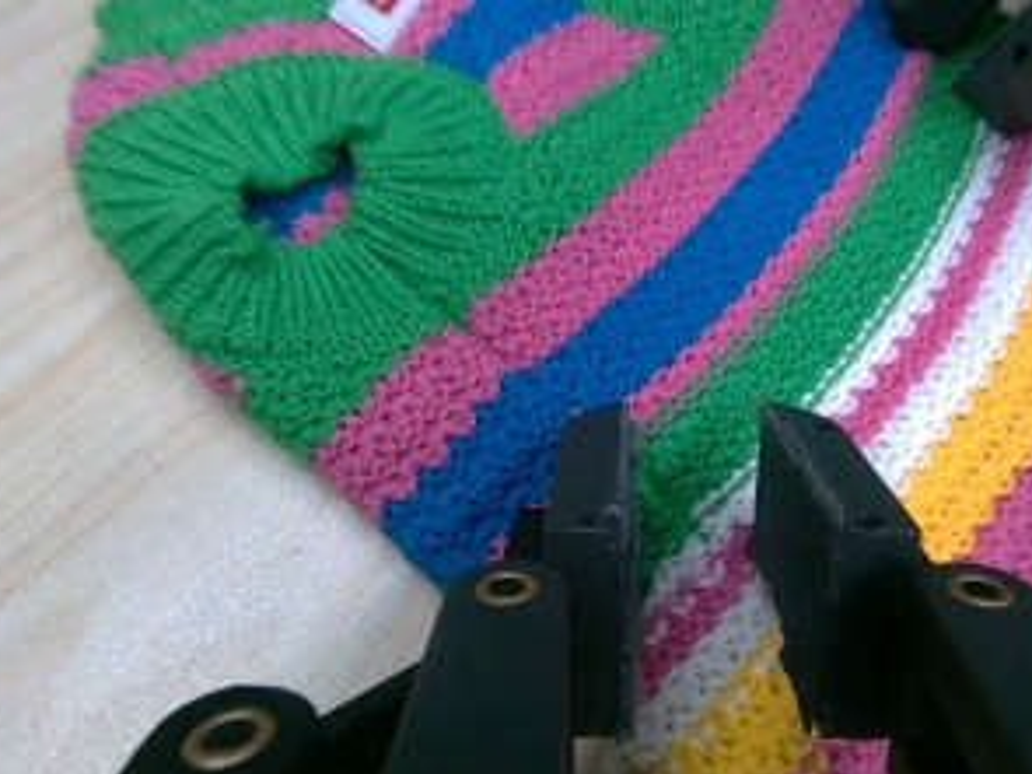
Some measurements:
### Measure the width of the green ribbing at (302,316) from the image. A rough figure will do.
6 centimetres, roughly.

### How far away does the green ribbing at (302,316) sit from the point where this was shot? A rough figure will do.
10 centimetres, roughly.

